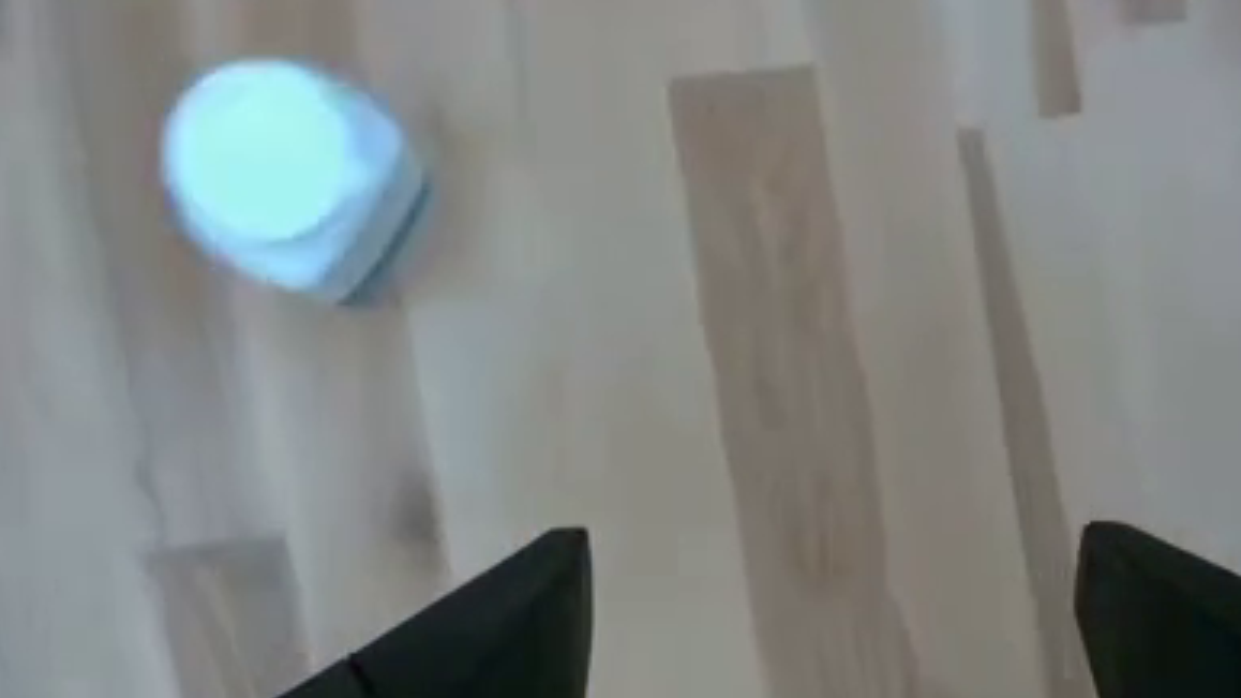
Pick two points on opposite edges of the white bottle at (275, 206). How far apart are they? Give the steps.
Physical size ~ 4.9 cm
Endpoints: (242, 273), (336, 83)
Size in pixels = sqrt((336 - 242)**2 + (273 - 83)**2) = 212 px
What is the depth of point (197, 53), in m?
0.295
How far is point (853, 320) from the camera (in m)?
0.328
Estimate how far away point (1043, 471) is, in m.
0.339
